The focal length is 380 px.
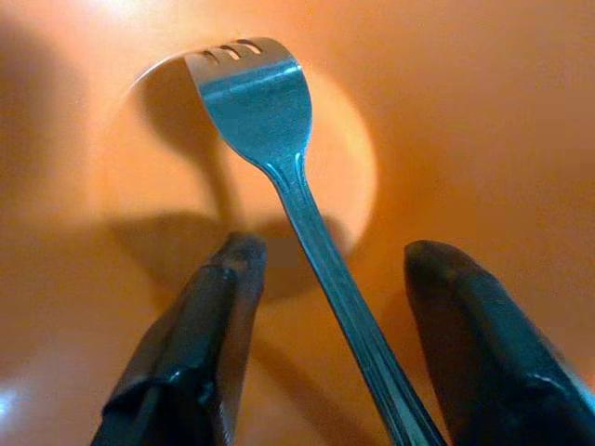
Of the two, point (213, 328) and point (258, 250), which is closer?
point (213, 328)

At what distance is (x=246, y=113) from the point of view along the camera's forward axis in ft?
0.356

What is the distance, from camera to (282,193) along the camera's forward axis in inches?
3.91

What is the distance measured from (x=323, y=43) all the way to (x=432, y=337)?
11.1 centimetres

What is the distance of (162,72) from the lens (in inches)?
5.28

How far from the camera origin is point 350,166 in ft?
0.466

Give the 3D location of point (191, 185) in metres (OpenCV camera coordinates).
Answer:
(-0.039, -0.014, 0.131)

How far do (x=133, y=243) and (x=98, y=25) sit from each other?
0.241 feet

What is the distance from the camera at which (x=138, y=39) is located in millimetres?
129

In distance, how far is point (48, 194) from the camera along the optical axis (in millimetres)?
121

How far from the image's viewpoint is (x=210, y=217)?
0.129 meters

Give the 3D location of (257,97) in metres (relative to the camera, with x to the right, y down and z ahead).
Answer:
(-0.013, -0.038, 0.110)

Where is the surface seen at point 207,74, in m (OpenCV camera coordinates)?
(-0.028, -0.046, 0.113)

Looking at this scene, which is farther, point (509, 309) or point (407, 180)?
point (407, 180)

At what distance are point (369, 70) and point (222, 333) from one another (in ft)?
0.377

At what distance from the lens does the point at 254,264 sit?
9.0 cm

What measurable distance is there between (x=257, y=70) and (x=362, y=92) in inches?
1.82

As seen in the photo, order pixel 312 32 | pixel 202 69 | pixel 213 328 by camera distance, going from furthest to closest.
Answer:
1. pixel 312 32
2. pixel 202 69
3. pixel 213 328

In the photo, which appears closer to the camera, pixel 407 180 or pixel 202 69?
pixel 202 69

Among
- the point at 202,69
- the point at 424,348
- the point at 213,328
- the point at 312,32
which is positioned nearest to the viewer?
the point at 213,328

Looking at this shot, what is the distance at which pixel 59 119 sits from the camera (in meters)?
0.122

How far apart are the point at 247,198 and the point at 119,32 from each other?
0.233ft

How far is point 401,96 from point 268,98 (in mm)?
56
